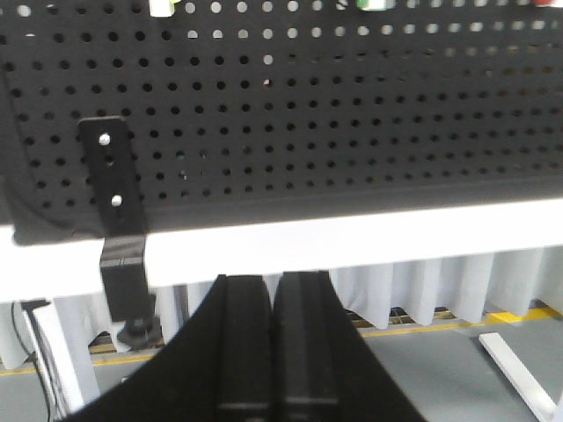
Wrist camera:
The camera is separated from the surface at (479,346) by 132.6 cm.
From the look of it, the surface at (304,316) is 9.2 cm from the camera.
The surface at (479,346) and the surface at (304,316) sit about 145.3 cm from each other.
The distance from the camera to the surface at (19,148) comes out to 29.2 cm.
